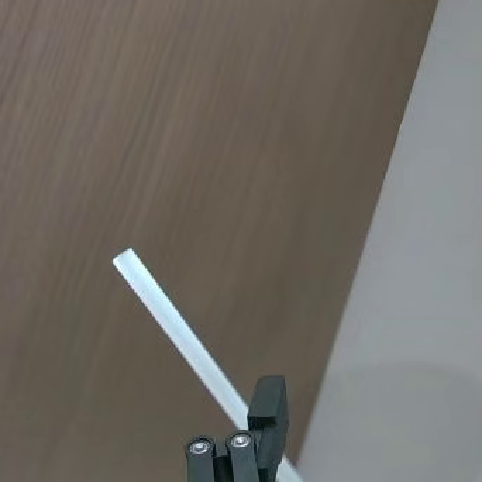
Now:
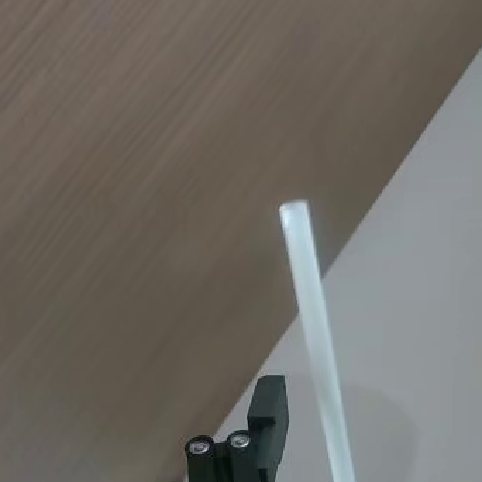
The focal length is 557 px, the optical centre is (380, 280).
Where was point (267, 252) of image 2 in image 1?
[283, 267]
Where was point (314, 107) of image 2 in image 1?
[273, 124]
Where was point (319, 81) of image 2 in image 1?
[267, 99]
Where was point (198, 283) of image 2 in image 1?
[223, 315]
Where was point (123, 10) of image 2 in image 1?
[45, 113]
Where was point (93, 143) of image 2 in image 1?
[68, 229]
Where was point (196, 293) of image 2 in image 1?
[226, 324]
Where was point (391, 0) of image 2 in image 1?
out of view
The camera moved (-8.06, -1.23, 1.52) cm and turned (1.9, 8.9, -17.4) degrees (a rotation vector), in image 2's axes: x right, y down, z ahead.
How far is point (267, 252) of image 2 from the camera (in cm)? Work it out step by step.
In image 1: (283, 267)
Lens distortion: small
Without the rotation = (283, 267) rotated by (-1.9, -8.9, 17.4) degrees = (198, 242)
Disparity in x = 198 - 267 = -69 px
Pixels from centre = 198 - 380 = -182 px
Depth = (focal length · move right - pixels from centre · move ahead) / disparity = (557 · (-8.06) - (-182) · 1.52) / (-69) = (-4489.42 - (-276.64)) / (-69) = -4212.78 / (-69) = 61.1 cm
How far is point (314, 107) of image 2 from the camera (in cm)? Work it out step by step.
In image 1: (273, 124)
Lens distortion: small
Without the rotation = (273, 124) rotated by (-1.9, -8.9, 17.4) degrees = (234, 100)
Disparity in x = 234 - 314 = -80 px
Pixels from centre = 234 - 380 = -146 px
Depth = (focal length · move right - pixels from centre · move ahead) / disparity = (557 · (-8.06) - (-146) · 1.52) / (-80) = (-4489.42 - (-221.92)) / (-80) = -4267.5 / (-80) = 53.3 cm
